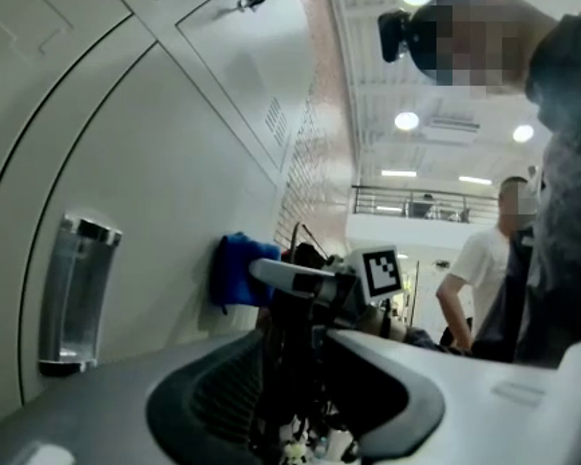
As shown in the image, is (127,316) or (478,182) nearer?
(127,316)

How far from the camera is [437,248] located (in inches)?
140.54

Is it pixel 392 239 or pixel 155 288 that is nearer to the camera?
pixel 155 288

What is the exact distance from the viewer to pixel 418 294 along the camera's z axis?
124.63 inches

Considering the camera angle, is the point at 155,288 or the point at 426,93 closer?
the point at 155,288

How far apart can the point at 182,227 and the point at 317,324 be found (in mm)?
189

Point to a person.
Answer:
(486, 288)

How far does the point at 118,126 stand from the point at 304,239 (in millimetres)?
1117

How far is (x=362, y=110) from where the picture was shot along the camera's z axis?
391.8 centimetres

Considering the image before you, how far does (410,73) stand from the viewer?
292.2 centimetres

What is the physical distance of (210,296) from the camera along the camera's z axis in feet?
0.689

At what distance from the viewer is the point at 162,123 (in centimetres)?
13.6

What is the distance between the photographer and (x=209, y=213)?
200mm

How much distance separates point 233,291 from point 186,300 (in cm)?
5.0

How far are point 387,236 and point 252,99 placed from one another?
431.1 centimetres

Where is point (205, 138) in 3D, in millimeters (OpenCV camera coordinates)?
(-84, -93, 181)

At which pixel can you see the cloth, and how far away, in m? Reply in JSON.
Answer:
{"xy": [234, 271], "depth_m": 0.217}

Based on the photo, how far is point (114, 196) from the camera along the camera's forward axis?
110 millimetres

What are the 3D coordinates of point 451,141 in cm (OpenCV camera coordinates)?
(367.7, -211.4, 368.5)
